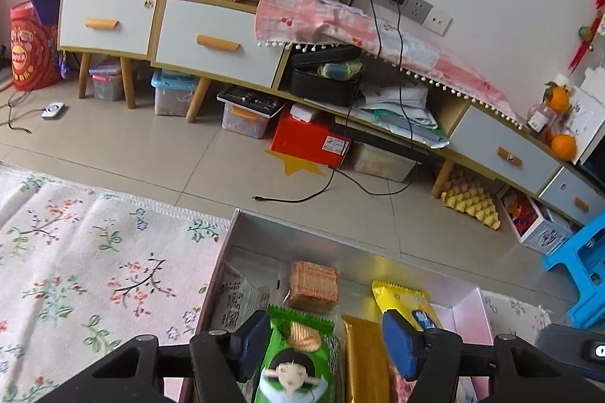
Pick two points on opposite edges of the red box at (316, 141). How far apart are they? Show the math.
True size ~ 22.4 cm
Edge pixels: (276, 127), (346, 152)
Size in pixels = sqrt((346 - 276)**2 + (152 - 127)**2) = 74 px
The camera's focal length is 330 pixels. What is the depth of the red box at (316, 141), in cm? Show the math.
Depth = focal length * true size / size in pixels = 330 * 22.4 / 74 = 99.9 cm
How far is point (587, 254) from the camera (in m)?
1.210
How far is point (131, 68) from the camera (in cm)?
78.8
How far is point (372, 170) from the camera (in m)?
1.058
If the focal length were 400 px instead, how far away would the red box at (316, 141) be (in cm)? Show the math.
Depth = focal length * true size / size in pixels = 400 * 22.4 / 74 = 121.1 cm
